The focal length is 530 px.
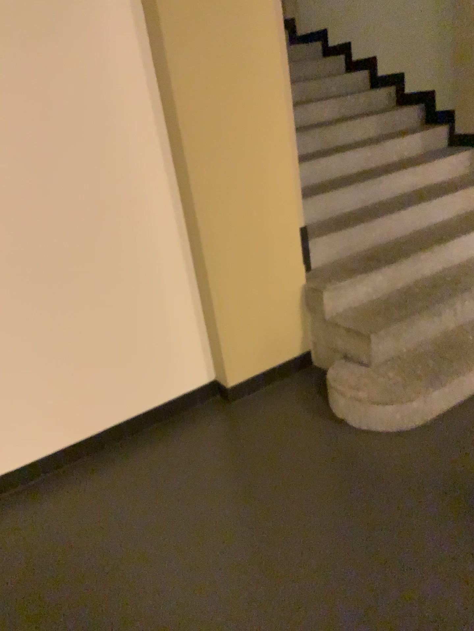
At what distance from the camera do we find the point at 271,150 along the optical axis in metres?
2.42

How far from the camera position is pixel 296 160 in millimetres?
3561

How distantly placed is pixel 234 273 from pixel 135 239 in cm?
48

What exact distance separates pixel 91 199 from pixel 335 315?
1.26m

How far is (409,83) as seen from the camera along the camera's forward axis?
168 inches

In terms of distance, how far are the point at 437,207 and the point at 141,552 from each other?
2.65 metres

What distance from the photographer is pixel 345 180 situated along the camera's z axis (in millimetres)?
3496

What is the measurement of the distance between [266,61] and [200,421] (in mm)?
1668

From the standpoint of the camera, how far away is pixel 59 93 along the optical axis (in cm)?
200

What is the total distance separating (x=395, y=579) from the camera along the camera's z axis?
5.23 feet

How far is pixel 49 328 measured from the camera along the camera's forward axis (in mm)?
2191

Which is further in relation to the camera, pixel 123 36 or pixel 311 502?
pixel 123 36

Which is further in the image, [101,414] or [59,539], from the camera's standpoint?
[101,414]

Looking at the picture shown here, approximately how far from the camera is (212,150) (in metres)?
2.27

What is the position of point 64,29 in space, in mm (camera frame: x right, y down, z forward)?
(-631, -1027, 1951)

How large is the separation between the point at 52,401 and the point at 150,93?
1.36 metres

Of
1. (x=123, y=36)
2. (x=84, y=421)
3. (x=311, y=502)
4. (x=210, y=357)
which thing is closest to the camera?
(x=311, y=502)

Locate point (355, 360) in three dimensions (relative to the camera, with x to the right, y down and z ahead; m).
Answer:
(0.56, 0.24, 2.50)

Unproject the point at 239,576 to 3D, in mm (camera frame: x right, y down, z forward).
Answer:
(11, 849, 1678)

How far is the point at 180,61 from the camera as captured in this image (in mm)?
2098

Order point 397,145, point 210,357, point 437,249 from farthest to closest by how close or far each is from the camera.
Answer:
point 397,145
point 437,249
point 210,357

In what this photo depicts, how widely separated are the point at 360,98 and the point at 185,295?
2754 mm

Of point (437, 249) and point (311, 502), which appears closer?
point (311, 502)
